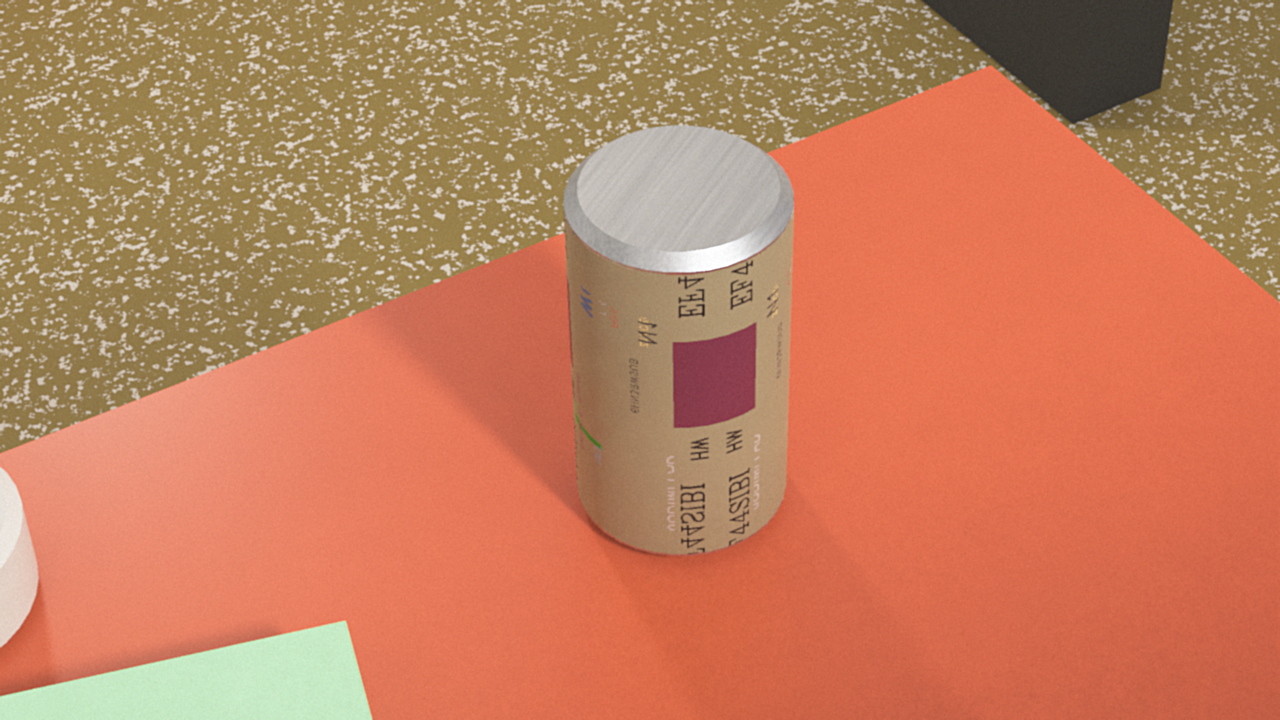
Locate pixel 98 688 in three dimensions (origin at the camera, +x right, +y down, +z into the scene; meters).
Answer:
(-0.150, 0.091, 0.711)

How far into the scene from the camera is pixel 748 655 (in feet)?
2.505

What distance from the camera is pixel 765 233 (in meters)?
0.720

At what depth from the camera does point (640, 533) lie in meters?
0.785

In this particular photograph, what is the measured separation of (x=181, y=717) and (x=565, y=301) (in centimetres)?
23.8

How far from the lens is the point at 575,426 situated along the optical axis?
2.584 ft

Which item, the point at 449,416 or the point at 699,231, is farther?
the point at 449,416

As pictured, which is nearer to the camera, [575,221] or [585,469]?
[575,221]

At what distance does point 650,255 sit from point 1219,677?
0.211m

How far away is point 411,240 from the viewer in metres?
2.156

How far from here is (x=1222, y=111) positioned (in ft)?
7.439

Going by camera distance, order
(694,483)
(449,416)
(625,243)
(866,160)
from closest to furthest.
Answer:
(625,243) < (694,483) < (449,416) < (866,160)

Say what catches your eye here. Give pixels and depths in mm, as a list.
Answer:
- can (680, 337): 728 mm

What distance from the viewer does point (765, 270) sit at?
72.5 centimetres

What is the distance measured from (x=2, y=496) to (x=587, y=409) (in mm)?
177

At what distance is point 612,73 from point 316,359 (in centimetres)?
148.7

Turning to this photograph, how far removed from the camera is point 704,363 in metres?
0.736

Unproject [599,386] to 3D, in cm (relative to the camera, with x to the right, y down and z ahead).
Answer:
(-1.2, 0.8, 75.4)
